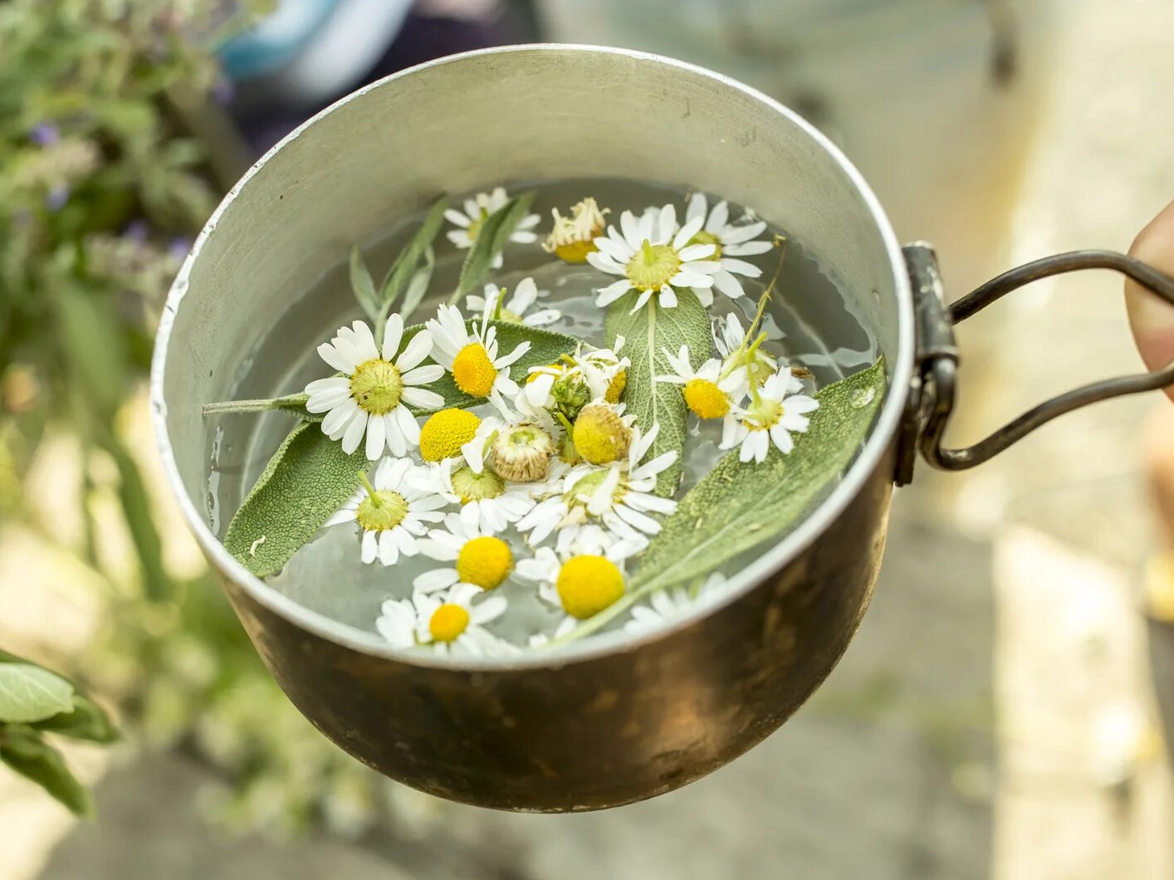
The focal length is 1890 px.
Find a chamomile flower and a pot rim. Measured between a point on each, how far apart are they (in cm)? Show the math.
Chamomile flower: pixel (604, 499), depth ≈ 32.6 cm
Pot rim: pixel (601, 639), depth ≈ 28.2 cm
Offset in the image plane ≈ 2.1 cm
Depth offset = 32.6 - 28.2 = 4.4 cm
Straight-line distance = √(offset in the image plane² + depth offset²) = √(2.1² + 4.4²) = 4.9 cm
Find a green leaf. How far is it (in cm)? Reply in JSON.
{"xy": [757, 493], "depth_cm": 31.8}
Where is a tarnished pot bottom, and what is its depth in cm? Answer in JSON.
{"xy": [595, 697], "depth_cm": 28.8}
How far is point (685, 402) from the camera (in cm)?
33.7
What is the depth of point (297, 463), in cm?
34.3
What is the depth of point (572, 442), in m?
0.334
